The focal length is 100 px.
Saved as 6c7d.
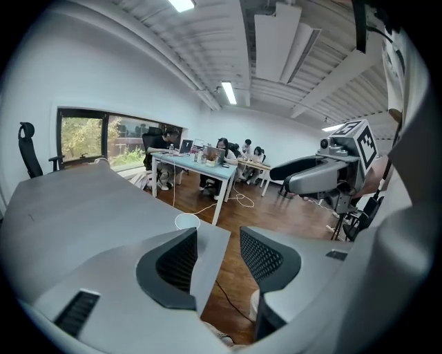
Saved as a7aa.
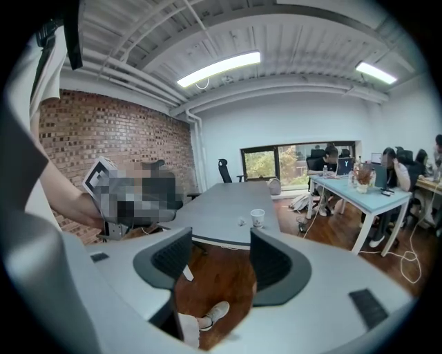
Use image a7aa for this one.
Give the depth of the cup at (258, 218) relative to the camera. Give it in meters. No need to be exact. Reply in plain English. Roughly 0.5m from the viewpoint.
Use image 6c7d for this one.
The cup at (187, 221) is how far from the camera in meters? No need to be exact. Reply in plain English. Close to 0.3m.
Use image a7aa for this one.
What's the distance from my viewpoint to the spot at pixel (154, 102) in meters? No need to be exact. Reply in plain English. I'd say 1.6m.
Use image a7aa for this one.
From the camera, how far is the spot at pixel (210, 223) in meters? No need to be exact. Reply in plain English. 0.6m.
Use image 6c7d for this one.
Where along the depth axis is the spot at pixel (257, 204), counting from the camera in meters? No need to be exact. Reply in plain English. It's roughly 2.1m from the lens.
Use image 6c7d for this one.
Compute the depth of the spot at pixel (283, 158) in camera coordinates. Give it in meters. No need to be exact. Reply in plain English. Looks like 3.6m.
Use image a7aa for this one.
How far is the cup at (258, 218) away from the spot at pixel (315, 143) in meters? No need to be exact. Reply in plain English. Best guess: 2.9m.
